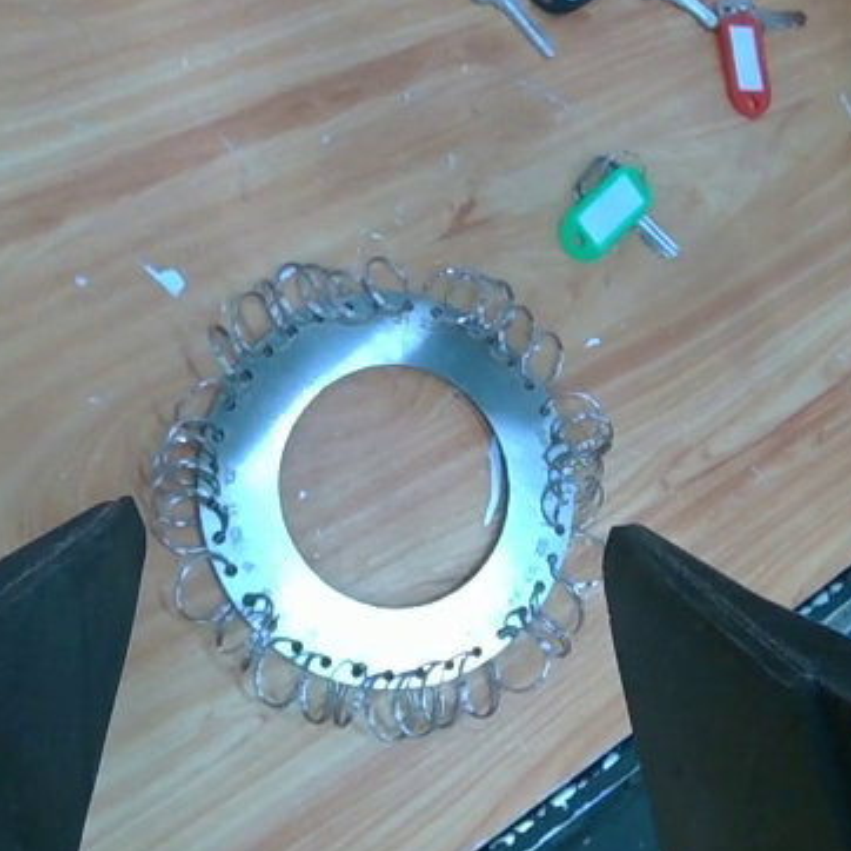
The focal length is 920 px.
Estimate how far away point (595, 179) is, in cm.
37.6
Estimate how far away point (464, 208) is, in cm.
35.5
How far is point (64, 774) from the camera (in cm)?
11.6
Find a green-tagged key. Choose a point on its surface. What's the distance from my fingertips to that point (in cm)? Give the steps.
Where the fingertips would meet: at (367, 536), depth ≈ 14.9 cm
Green-tagged key: at (617, 196), depth ≈ 37.0 cm
Ahead = object depth − fingertip depth = 37.0 − 14.9 = 22.1 cm
Right of the fingertips ≈ 10.0 cm
Down from the fingertips ≈ -11.0 cm
Distance = √(ahead² + right² + down²) = √(22.1² + 10.0² + (-11.0)²) = 26.6 cm
